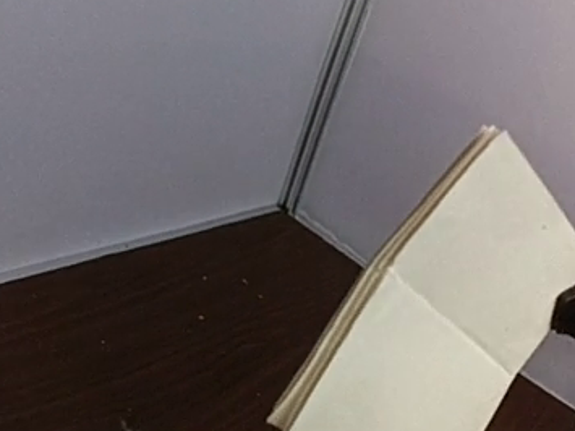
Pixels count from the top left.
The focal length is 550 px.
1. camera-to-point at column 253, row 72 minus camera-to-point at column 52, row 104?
approx. 8.8in
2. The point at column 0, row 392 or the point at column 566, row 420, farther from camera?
the point at column 566, row 420
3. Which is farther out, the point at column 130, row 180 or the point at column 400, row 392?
the point at column 130, row 180
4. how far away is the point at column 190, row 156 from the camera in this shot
approx. 31.8in
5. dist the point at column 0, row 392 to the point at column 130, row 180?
approx. 13.8in
